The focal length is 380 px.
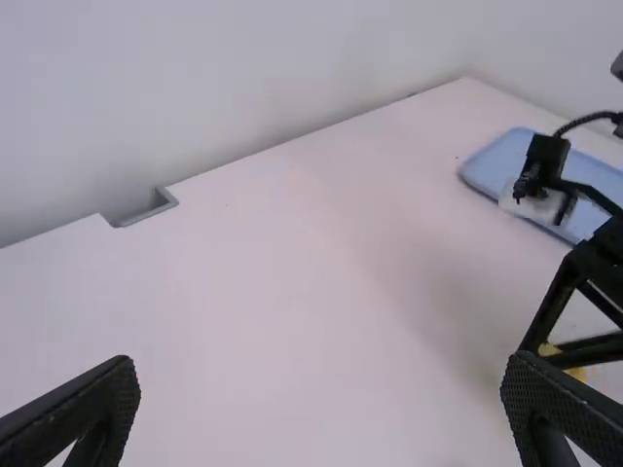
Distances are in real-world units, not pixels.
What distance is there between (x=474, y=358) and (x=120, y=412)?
29.0 cm

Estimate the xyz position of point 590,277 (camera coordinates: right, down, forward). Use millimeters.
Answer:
(150, 22, 208)

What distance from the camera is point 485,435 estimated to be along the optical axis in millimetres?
266

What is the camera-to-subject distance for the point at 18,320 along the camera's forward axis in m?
0.262

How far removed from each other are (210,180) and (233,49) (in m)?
0.136

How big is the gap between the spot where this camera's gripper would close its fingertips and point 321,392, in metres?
0.187

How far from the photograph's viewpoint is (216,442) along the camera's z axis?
0.757 ft

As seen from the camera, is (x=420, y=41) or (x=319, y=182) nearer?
(x=319, y=182)

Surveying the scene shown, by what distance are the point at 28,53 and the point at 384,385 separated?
344 mm

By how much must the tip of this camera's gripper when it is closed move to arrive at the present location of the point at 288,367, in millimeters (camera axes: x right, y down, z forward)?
(-23, 60, 180)

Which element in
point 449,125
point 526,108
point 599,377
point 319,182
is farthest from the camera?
point 526,108

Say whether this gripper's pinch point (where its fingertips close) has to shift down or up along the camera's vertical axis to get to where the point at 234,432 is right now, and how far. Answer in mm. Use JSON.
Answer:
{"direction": "down", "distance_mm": 88}

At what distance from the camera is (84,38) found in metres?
0.280

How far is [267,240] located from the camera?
36.2cm

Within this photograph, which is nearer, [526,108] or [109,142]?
[109,142]

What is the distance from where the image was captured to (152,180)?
1.309 ft

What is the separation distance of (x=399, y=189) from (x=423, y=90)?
39.4 centimetres

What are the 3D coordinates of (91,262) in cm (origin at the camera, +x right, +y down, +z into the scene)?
(-18.6, 2.0, 30.8)

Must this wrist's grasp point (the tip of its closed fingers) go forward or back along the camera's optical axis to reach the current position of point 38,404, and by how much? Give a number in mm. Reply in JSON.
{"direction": "back", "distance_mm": 27}

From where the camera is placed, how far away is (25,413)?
64 millimetres

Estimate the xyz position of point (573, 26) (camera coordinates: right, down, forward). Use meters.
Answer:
(0.451, -0.374, 0.669)

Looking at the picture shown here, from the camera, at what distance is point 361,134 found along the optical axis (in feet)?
1.810

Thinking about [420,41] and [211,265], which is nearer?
[211,265]

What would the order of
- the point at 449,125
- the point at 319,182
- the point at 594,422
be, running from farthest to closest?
the point at 449,125
the point at 319,182
the point at 594,422

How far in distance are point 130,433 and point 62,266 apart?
0.151 m

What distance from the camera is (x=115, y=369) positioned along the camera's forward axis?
0.085 meters

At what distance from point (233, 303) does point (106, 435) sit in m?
0.224
